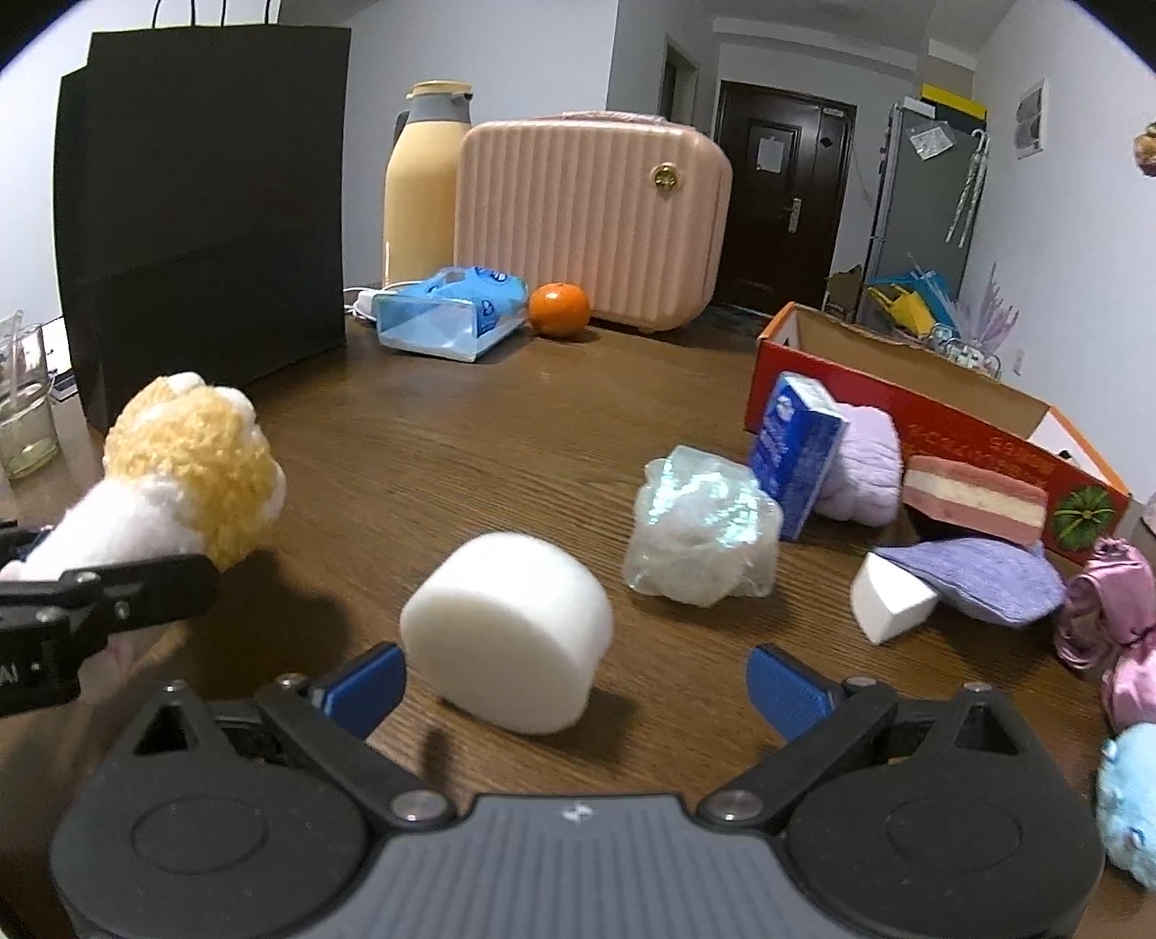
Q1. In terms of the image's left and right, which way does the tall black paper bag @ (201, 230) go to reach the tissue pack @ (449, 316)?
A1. Right

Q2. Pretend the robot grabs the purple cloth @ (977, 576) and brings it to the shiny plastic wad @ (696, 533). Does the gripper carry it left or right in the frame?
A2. Left

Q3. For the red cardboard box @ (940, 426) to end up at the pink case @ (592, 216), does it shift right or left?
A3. Left

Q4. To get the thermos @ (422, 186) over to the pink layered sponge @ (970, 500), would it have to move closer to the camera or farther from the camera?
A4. Closer

